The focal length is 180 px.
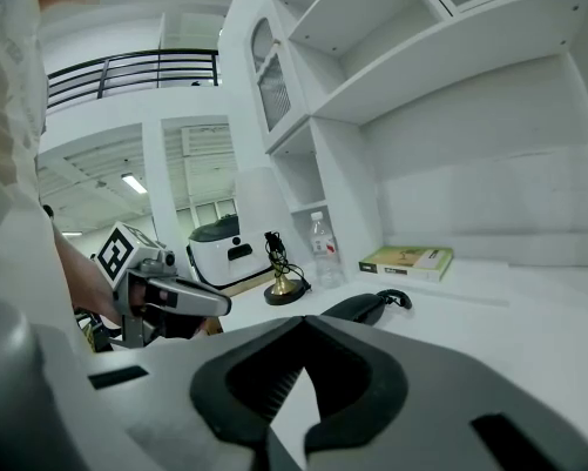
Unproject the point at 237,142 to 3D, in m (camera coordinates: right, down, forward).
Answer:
(-0.621, -0.990, 1.733)

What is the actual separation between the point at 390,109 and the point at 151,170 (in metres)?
2.07

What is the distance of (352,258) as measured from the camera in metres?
0.52

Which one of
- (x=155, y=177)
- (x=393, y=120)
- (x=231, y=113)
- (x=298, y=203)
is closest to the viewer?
(x=393, y=120)

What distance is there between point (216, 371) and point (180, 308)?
0.16m

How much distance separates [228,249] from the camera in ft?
3.56

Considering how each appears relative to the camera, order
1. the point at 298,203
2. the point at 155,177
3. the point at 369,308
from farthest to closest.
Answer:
the point at 155,177, the point at 298,203, the point at 369,308

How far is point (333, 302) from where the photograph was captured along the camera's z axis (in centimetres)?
43.2

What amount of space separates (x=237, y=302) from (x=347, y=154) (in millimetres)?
605

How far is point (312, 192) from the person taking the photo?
2.505ft

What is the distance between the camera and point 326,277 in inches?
20.02

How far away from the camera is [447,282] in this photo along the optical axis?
0.32 m

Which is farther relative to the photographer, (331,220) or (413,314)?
(331,220)

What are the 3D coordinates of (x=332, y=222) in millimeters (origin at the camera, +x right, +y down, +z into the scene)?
(109, -36, 489)

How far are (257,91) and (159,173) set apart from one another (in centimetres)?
154.6

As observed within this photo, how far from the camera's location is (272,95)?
542 millimetres

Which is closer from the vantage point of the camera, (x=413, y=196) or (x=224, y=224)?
(x=413, y=196)

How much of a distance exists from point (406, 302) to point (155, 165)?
2219mm

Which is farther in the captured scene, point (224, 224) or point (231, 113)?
point (231, 113)

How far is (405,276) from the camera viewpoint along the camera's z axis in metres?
0.40

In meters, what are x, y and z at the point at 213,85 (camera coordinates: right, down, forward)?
(-1.167, -2.050, 1.877)

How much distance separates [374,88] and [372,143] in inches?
9.59

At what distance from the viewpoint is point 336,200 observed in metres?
0.49
